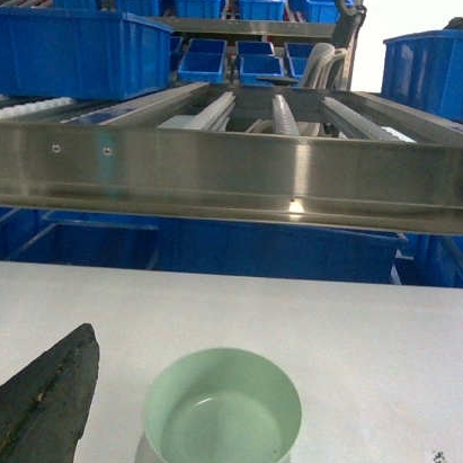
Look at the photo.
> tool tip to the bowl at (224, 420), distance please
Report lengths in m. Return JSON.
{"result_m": 0.313}
